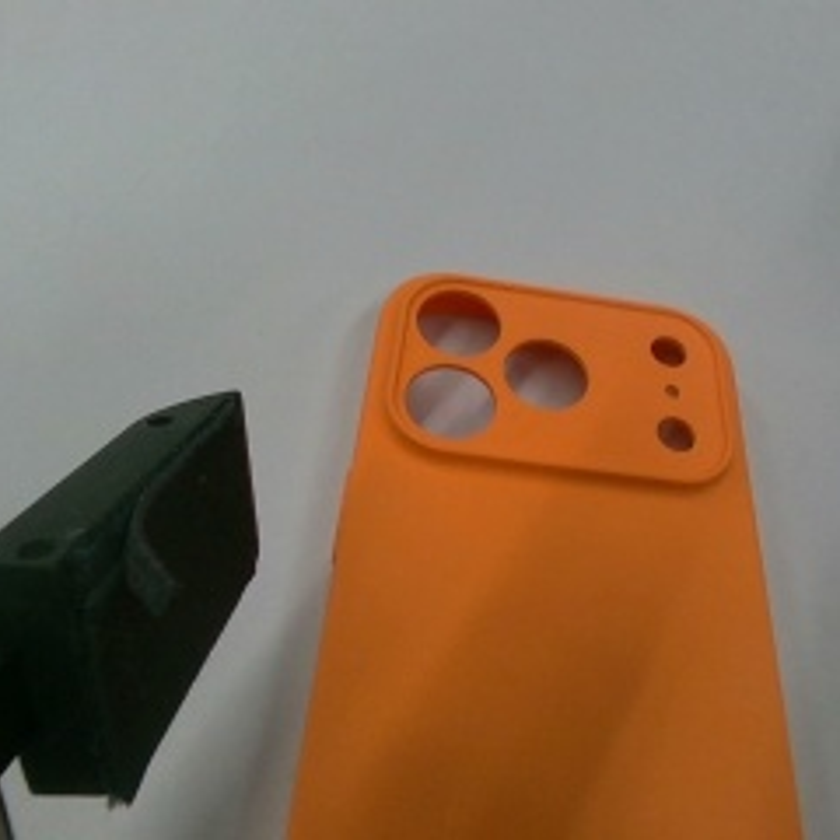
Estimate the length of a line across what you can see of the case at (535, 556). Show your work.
Real size: about 7.4 cm
Opposite edges: (334, 556), (761, 556)
Size in the image = 761 - 334 = 427 px
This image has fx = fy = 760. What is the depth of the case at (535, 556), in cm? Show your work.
Distance from the camera = focal length * real size / size in the image = 760 * 7.4 / 427 = 13.2 cm
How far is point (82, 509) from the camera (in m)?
0.068
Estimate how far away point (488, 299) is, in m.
0.156
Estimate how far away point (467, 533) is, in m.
0.128
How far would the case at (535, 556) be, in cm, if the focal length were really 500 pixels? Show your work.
Distance from the camera = focal length * real size / size in the image = 500 * 7.4 / 427 = 8.7 cm
